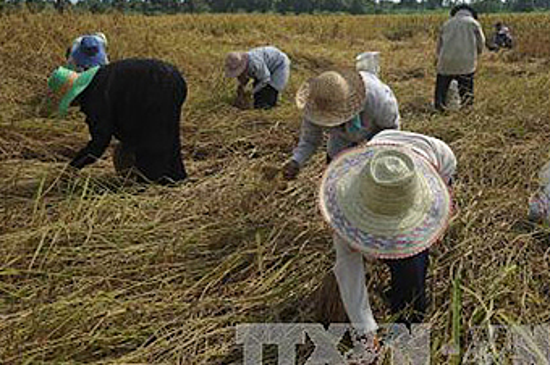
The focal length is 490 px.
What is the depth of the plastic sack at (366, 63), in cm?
354.5
